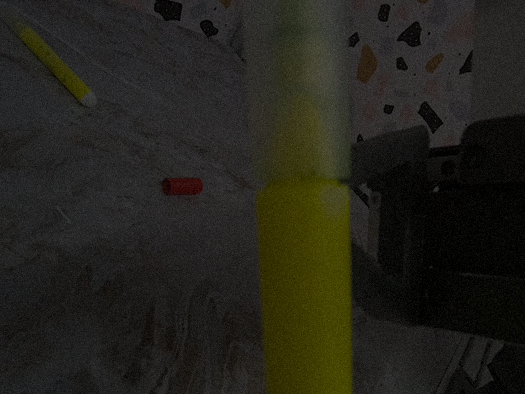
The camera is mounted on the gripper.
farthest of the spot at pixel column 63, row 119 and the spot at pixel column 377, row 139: The spot at pixel column 63, row 119
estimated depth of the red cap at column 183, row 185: 39.3 cm
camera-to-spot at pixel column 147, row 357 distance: 25.6 cm
